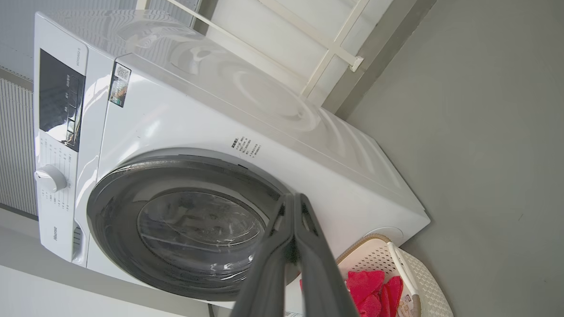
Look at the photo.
> Which is the more distant of the spot at pixel (257, 101) and the control panel @ (59, 106)?
Options: the control panel @ (59, 106) | the spot at pixel (257, 101)
the spot at pixel (257, 101)
> How far back from the lens is the spot at pixel (398, 142)?
Options: 54.6 cm | 36.5 cm | 81.6 cm
81.6 cm
> Camera distance of the spot at pixel (267, 151)?
Options: 21.6 cm | 43.1 cm
43.1 cm
